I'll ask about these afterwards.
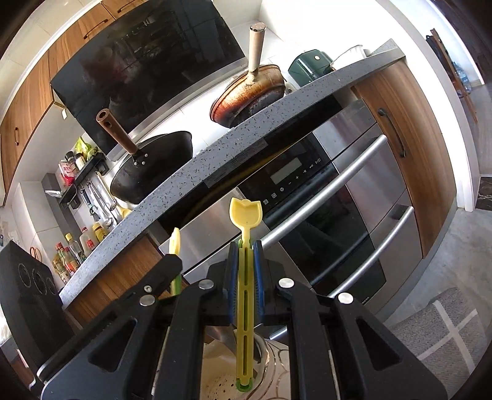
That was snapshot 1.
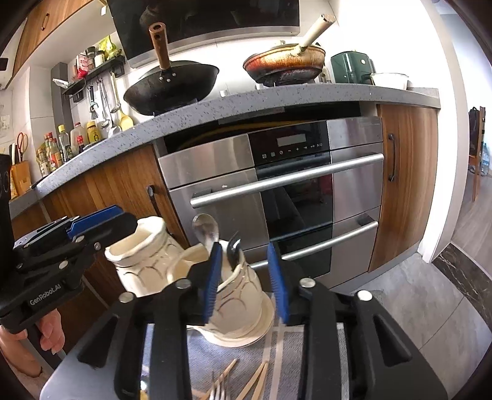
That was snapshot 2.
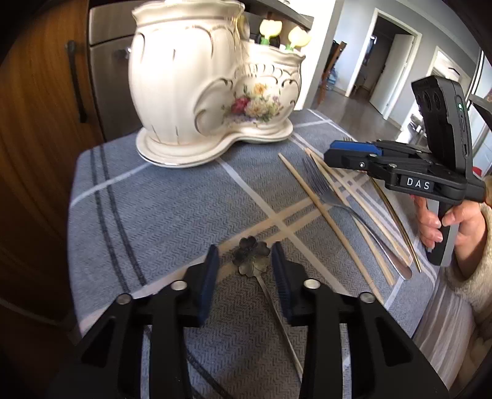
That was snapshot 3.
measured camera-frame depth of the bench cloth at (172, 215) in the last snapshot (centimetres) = 14.4
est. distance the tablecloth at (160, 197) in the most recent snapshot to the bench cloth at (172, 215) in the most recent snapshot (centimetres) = 2.3
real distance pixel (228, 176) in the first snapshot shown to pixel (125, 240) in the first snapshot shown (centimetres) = 27.5
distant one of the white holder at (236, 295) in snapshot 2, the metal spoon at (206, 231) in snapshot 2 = metal spoon
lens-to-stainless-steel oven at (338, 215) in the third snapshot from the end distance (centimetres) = 37.8
